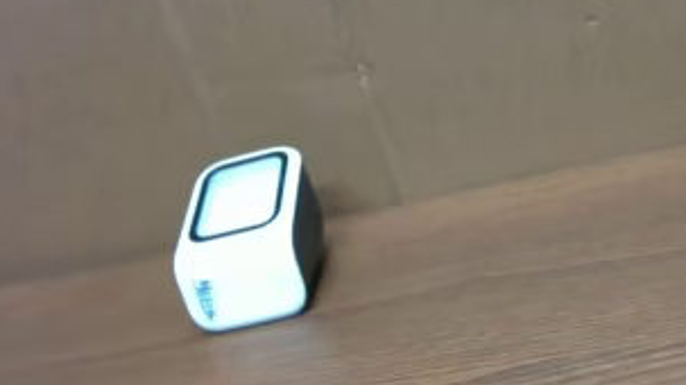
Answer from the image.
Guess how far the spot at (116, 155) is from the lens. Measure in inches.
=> 28.6 in
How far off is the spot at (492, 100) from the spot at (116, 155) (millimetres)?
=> 353 mm
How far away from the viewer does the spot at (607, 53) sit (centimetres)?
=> 56.2 cm
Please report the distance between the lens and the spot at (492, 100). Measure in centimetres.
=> 60.5 cm
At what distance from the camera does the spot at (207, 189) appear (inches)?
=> 23.5 in
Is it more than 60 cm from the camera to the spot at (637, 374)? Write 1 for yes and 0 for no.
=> 0
